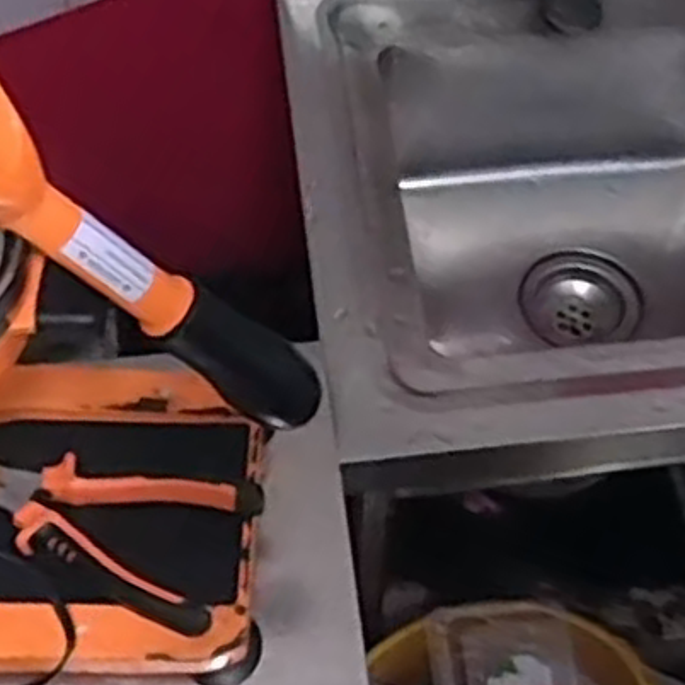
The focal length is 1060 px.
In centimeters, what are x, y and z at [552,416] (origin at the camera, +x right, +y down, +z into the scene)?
(13.8, 4.9, 68.9)

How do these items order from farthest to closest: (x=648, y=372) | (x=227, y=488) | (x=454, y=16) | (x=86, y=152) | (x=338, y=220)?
(x=86, y=152) > (x=454, y=16) > (x=338, y=220) > (x=648, y=372) > (x=227, y=488)

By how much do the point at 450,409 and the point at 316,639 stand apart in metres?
0.178

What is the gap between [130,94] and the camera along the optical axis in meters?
1.109

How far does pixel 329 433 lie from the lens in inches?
26.87

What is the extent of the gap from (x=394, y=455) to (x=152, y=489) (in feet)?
0.530

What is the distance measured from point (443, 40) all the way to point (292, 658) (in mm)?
541

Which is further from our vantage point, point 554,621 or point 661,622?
point 661,622

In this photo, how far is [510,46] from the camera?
0.901 metres

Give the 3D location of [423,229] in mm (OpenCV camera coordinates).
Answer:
(77, -107, 999)

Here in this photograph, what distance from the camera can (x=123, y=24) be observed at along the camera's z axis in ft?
3.446

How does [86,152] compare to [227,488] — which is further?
[86,152]

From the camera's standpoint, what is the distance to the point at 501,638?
1.076 m

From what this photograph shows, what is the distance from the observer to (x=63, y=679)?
57.9cm

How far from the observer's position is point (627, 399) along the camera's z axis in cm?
69.3

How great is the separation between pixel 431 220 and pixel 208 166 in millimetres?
290

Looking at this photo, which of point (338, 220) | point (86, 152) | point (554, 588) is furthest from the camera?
point (554, 588)

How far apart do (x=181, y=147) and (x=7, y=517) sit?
2.091 ft

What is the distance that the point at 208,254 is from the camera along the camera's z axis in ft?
4.205

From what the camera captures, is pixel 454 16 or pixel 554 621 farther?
pixel 554 621

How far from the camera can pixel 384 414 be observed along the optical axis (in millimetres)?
697

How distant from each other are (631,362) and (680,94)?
37.3 cm

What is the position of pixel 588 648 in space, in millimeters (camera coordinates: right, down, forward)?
(255, 317, 1080)
